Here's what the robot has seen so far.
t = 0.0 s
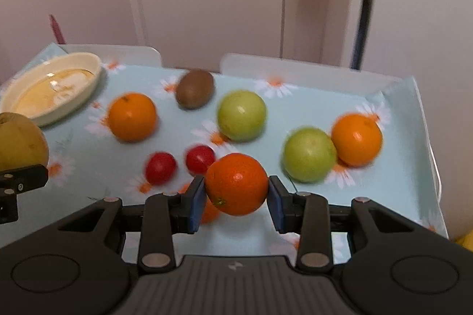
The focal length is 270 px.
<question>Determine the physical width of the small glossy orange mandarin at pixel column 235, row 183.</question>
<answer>31 mm</answer>
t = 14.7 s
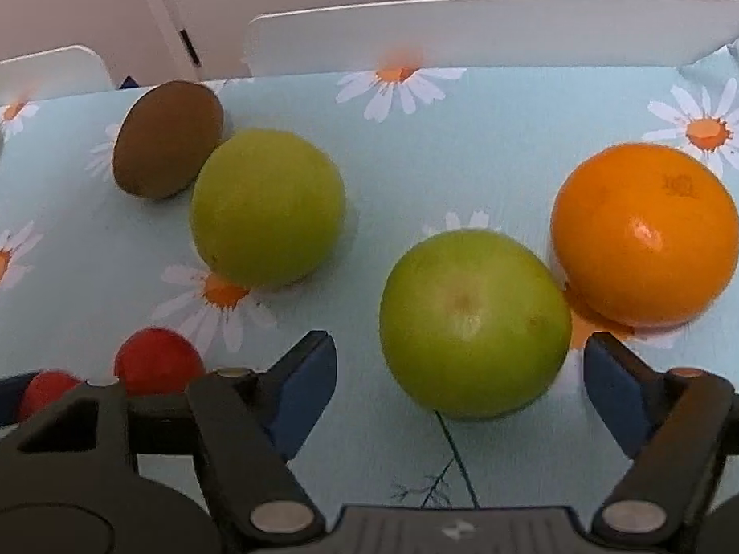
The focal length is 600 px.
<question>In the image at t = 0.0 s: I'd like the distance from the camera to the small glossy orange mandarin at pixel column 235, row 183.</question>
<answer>125 mm</answer>
